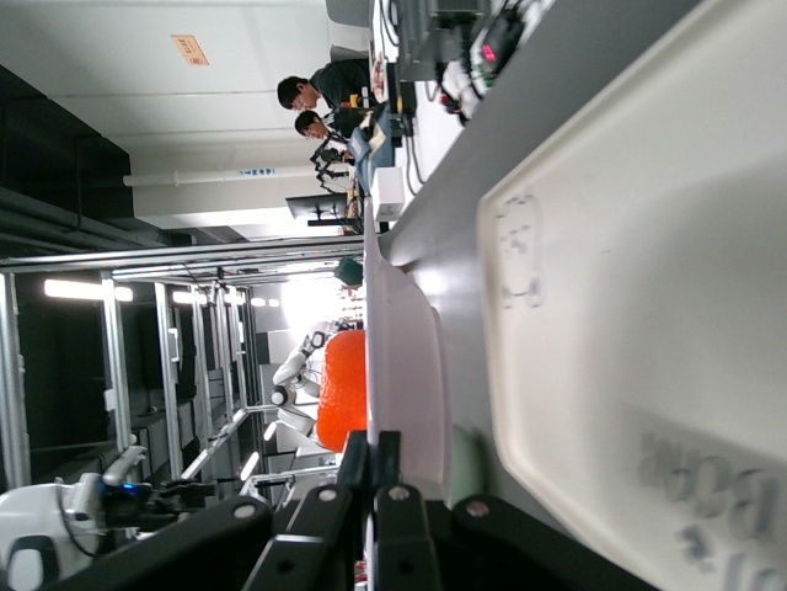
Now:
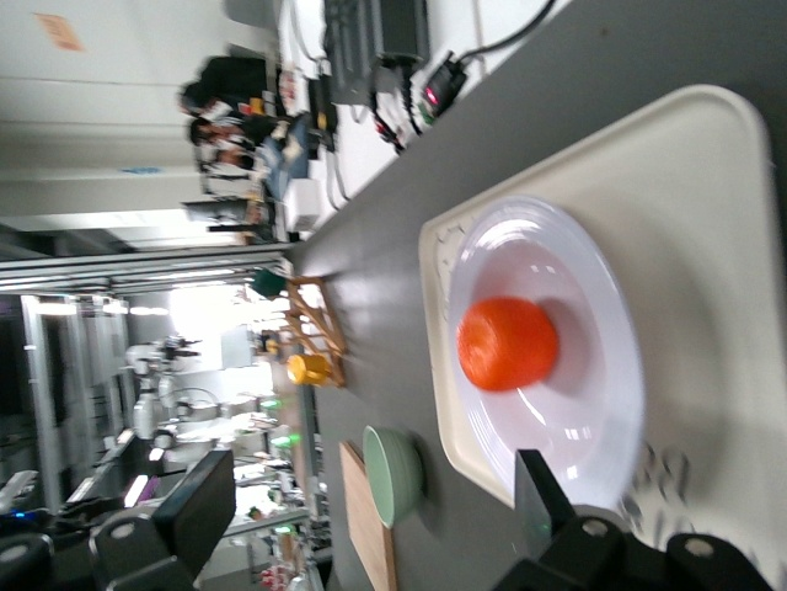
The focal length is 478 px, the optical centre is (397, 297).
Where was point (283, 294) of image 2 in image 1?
[363, 283]
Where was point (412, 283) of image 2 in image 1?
[475, 266]
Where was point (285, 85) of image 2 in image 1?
[376, 76]
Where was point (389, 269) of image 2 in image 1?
[456, 252]
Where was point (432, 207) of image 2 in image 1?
[492, 179]
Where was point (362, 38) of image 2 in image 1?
[419, 0]
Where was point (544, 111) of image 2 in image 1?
[599, 40]
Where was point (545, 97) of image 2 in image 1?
[600, 22]
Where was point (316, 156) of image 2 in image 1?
[400, 144]
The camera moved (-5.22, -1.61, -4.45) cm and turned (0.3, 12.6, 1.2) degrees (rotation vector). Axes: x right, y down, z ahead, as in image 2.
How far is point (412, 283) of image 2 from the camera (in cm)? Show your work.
Same point in image 1: (475, 266)
Lens distortion: small
Corrected for the turn = (475, 266) rotated by (-0.3, -12.6, -1.2) degrees = (369, 268)
Shift in x = 369 - 412 = -43 px
Pixels from centre = 369 - 397 = -28 px
Depth = (focal length * move right - pixels from centre * move ahead) / shift = (478 * (-5.22) - (-28) * (-4.45)) / (-43) = (-2495.16 - 124.6) / (-43) = -2619.76 / (-43) = 60.9 cm
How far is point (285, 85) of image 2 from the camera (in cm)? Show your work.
Same point in image 1: (376, 76)
Lens distortion: small
Corrected for the turn = (376, 76) rotated by (-0.3, -12.6, -1.2) degrees = (263, 73)
Shift in x = 263 - 285 = -22 px
Pixels from centre = 263 - 397 = -134 px
Depth = (focal length * move right - pixels from centre * move ahead) / shift = (478 * (-5.22) - (-134) * (-4.45)) / (-22) = (-2495.16 - 596.3) / (-22) = -3091.46 / (-22) = 140.5 cm
